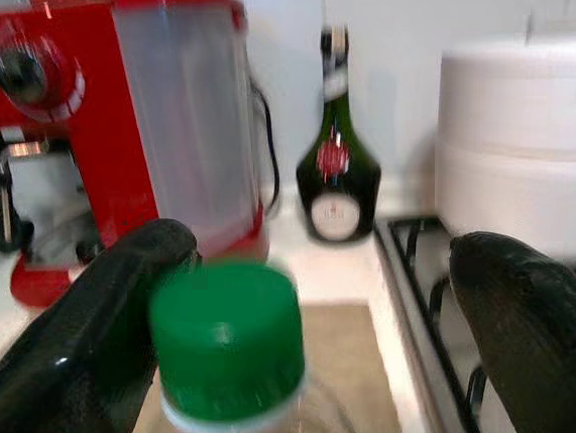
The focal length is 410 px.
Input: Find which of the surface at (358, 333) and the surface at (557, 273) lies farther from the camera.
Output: The surface at (358, 333).
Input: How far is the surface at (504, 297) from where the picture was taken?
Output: Approx. 7.6 cm.
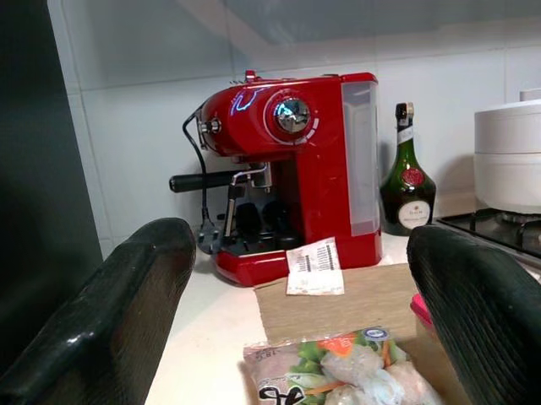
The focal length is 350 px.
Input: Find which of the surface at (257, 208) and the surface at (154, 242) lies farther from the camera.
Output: The surface at (257, 208).
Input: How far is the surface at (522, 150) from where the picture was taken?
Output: Approx. 51.4 cm.
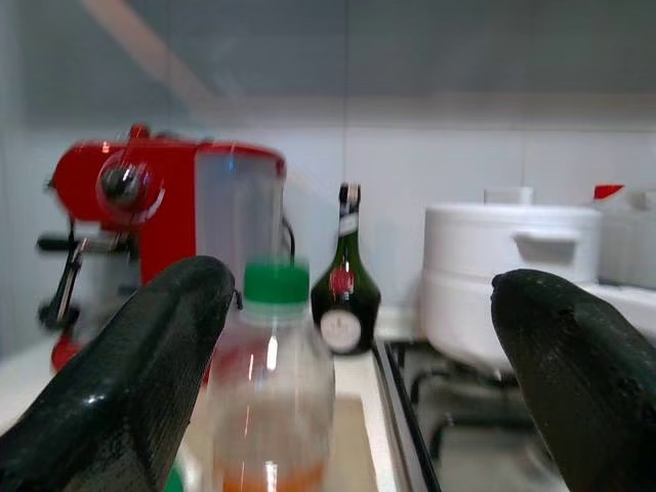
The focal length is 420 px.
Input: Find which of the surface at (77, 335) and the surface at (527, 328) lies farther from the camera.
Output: The surface at (77, 335).
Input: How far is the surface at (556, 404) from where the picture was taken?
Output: Approx. 7.4 cm.
